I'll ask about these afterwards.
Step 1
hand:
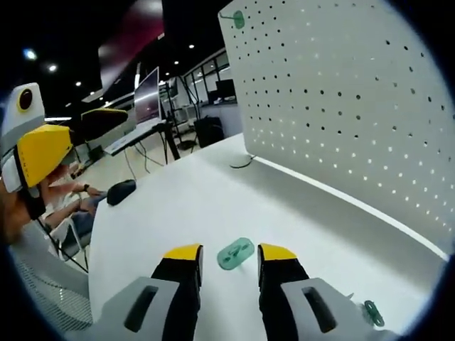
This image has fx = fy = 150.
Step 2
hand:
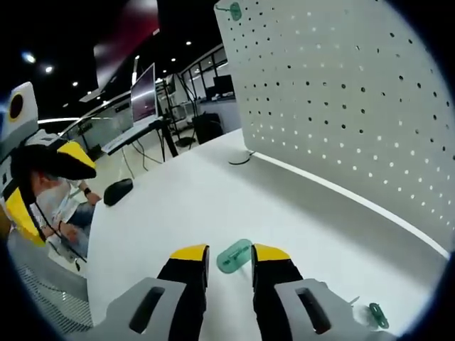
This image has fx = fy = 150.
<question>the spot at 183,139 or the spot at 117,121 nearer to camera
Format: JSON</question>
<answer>{"value": "spot at 183,139"}</answer>
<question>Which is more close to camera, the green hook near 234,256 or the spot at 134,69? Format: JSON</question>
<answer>{"value": "green hook near 234,256"}</answer>
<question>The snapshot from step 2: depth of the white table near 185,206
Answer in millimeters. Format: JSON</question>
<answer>{"value_mm": 238}</answer>
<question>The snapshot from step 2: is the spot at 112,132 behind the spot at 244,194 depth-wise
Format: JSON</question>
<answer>{"value": true}</answer>
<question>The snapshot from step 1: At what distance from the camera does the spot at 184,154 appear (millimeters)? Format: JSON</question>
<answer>{"value_mm": 2777}</answer>
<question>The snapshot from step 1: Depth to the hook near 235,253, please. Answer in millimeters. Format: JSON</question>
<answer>{"value_mm": 152}</answer>
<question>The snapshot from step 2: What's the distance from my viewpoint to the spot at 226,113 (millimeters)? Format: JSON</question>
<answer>{"value_mm": 2128}</answer>
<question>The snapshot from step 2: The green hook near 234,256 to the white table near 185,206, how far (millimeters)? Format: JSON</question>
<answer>{"value_mm": 128}</answer>
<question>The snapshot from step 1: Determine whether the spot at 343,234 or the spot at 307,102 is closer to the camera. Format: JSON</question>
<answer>{"value": "spot at 343,234"}</answer>
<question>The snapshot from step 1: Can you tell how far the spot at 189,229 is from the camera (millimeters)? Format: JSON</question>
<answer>{"value_mm": 203}</answer>
